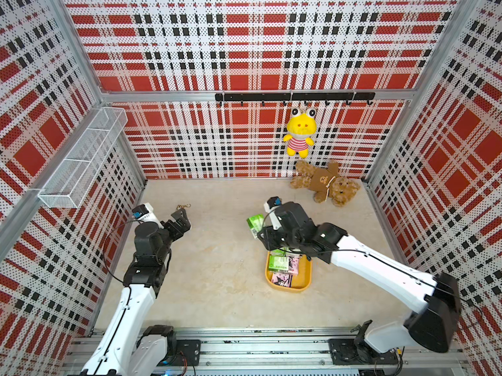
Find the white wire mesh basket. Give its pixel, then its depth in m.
(67, 188), 0.696 m
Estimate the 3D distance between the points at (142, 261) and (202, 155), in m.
0.705
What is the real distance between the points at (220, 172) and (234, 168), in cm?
7.8
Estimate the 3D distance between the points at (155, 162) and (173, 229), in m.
0.631
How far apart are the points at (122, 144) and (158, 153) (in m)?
0.161
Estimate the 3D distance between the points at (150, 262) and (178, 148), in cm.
68.6
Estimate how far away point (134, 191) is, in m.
1.214
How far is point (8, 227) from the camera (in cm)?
54.8
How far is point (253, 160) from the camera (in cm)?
121.2
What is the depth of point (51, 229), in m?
0.698
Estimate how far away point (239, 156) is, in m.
1.194
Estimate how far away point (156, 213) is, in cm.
69.2
